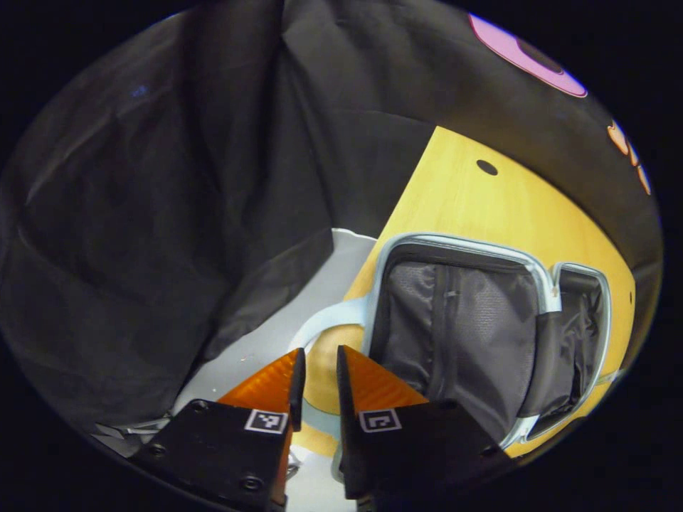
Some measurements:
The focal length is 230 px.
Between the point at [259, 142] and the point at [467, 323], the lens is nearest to the point at [467, 323].
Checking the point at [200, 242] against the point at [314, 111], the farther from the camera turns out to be the point at [314, 111].
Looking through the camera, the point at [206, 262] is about 47.4 centimetres away.
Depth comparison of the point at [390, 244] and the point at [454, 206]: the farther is the point at [454, 206].
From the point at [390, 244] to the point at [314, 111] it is 53.6 centimetres.
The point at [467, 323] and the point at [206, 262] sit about 53.2 centimetres from each other.
